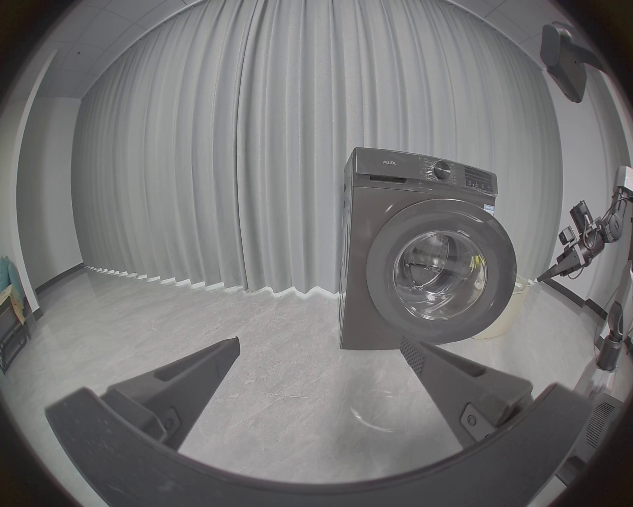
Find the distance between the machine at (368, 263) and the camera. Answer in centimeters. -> about 56 centimeters
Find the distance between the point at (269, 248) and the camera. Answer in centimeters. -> about 111 centimeters
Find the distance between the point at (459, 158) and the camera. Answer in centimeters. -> about 85 centimeters
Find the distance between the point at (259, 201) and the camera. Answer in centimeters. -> about 105 centimeters
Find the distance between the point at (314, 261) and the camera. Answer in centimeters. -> about 118 centimeters
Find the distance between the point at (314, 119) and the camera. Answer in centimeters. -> about 88 centimeters
